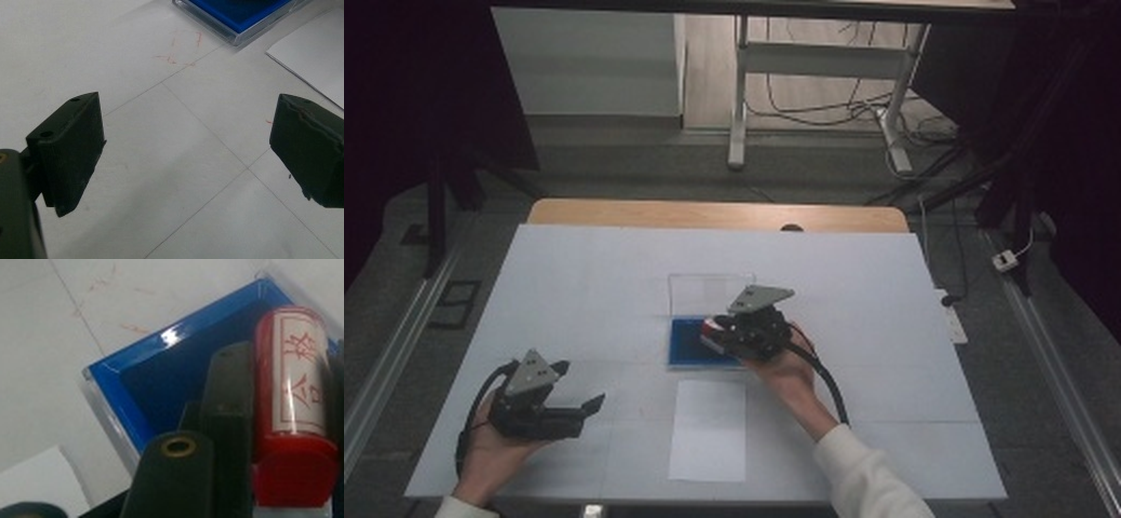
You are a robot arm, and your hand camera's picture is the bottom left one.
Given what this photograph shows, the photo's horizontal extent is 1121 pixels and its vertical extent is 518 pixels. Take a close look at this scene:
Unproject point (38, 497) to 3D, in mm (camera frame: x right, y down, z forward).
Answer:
(-44, 36, 161)

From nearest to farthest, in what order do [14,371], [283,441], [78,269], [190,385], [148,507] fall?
[148,507] < [283,441] < [190,385] < [14,371] < [78,269]

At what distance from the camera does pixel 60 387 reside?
0.186 metres

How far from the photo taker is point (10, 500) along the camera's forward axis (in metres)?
0.163

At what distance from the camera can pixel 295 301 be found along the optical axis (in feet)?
0.630

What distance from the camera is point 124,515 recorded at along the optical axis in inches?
2.35

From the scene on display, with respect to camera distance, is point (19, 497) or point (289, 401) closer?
point (289, 401)

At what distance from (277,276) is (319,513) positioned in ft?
0.454

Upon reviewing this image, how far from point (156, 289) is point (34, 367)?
0.207 feet

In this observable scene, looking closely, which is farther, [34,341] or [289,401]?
[34,341]

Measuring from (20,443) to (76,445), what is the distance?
0.068ft

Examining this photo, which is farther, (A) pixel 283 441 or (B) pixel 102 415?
(B) pixel 102 415

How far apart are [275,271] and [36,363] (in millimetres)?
115

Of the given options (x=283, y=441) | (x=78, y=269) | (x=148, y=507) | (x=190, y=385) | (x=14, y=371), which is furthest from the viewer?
(x=78, y=269)

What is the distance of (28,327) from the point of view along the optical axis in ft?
0.673

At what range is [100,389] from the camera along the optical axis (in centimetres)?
16.4

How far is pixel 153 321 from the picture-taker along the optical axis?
19.7cm

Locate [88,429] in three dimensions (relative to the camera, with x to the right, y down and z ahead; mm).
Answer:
(-30, 15, 174)

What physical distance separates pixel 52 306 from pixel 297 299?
113mm

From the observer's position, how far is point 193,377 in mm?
161

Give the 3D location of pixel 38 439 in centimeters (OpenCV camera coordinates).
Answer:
(-4.8, 1.8, 17.5)

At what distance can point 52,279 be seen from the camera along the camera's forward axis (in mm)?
219

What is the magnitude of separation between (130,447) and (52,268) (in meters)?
0.111
